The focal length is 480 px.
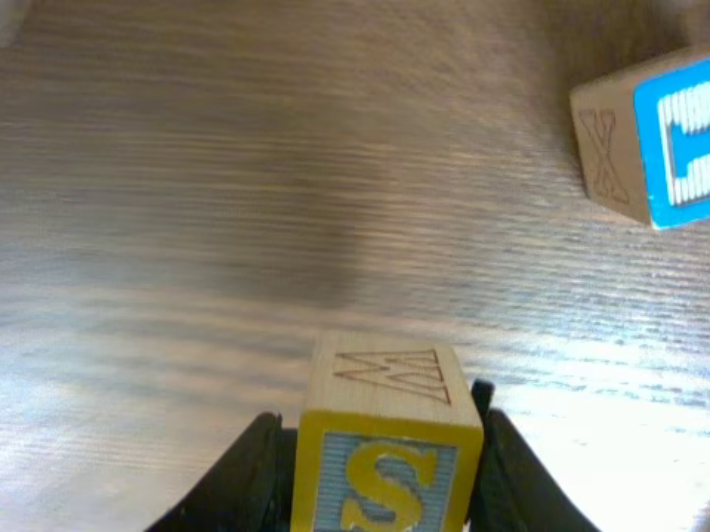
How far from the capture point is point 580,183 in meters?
0.130

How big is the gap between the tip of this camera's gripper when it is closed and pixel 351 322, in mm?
52

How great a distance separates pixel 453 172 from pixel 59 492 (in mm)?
173

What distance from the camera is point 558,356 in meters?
0.145

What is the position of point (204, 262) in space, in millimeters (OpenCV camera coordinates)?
(-44, -1, 139)

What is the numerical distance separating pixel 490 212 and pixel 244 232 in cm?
6.9

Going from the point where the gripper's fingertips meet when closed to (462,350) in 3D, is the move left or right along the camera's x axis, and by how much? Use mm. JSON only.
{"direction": "right", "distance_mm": 33}

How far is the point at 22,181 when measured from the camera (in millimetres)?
133

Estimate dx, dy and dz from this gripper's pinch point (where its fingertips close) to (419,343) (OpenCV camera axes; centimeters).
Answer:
(1.4, -1.8, 0.5)

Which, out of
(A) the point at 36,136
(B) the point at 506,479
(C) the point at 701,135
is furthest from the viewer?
(A) the point at 36,136

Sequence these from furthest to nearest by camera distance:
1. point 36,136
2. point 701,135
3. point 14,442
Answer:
point 14,442 > point 36,136 > point 701,135

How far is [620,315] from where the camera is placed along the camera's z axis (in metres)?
0.141

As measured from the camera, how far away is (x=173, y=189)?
5.24 inches

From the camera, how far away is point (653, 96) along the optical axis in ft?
0.306

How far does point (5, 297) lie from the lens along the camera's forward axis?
0.144 metres

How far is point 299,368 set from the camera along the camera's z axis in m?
0.149

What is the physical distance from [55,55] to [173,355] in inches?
3.52

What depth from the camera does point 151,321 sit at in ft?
0.478

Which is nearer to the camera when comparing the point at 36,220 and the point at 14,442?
the point at 36,220

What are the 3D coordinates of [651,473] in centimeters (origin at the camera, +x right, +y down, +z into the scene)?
(9.8, 6.9, 15.8)

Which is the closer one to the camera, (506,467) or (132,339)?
(506,467)

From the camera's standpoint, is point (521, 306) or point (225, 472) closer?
point (225, 472)

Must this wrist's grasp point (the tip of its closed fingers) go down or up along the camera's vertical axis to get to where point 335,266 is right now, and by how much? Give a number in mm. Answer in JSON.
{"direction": "up", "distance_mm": 34}

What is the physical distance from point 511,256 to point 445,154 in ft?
0.113

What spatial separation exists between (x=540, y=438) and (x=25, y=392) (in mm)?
168

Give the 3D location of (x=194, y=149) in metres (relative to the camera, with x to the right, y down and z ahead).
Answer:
(-0.044, -0.032, 0.130)

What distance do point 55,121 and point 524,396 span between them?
6.20 inches
